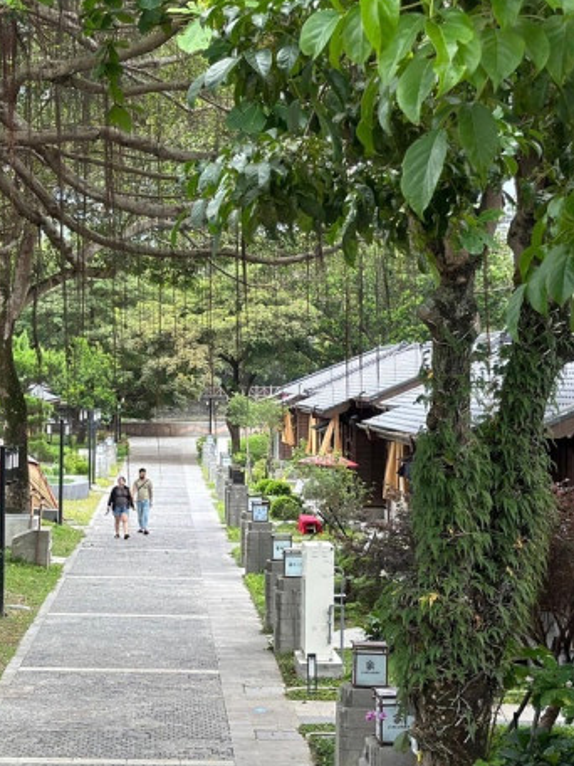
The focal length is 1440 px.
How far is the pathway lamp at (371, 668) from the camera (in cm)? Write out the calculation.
Edges: (370, 641), (370, 689)
Real size ≈ 34.5 cm
Apparent size = 689 - 641 = 48 px
Distance = focal length * real size / apparent size = 1440 * 34.5 / 48 = 1035.0 cm
